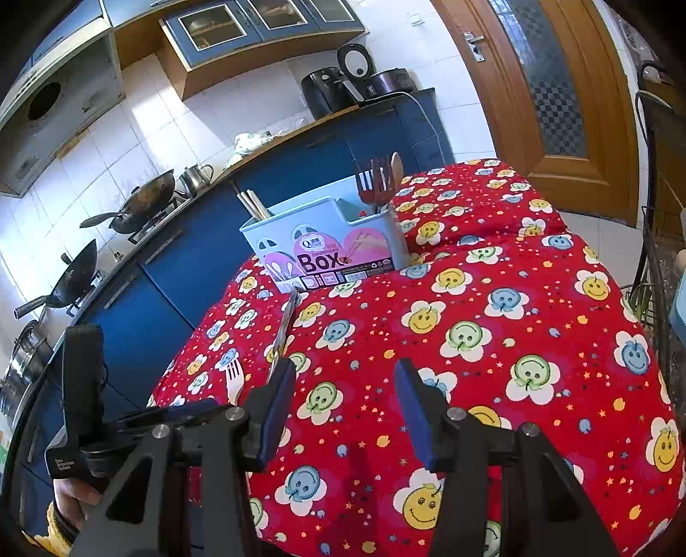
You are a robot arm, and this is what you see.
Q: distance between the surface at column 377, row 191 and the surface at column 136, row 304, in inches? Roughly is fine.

30

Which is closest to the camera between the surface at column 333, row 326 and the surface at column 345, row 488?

surface at column 345, row 488

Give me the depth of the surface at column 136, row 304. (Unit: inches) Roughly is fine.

24

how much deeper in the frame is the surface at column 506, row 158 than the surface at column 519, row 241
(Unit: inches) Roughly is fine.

33

